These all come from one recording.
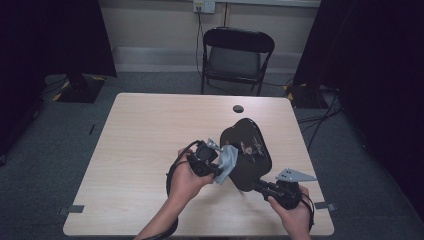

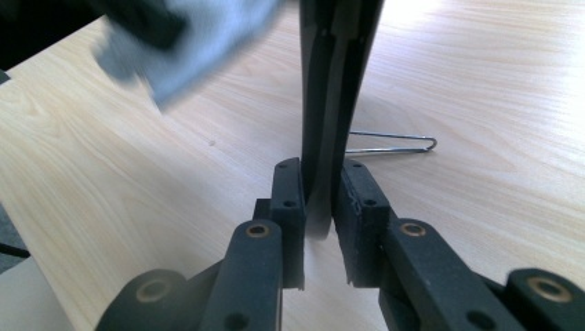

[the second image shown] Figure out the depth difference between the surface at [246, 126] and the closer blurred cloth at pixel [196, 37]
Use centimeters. 12.1 centimeters
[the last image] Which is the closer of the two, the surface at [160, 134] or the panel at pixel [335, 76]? the panel at pixel [335, 76]
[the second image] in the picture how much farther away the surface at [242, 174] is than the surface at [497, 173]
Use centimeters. 3.9 centimeters
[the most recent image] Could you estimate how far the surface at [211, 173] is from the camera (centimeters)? 23.8 centimeters
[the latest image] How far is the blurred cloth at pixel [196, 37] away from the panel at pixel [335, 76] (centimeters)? 10.5 centimeters
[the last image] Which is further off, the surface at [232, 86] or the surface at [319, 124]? the surface at [232, 86]
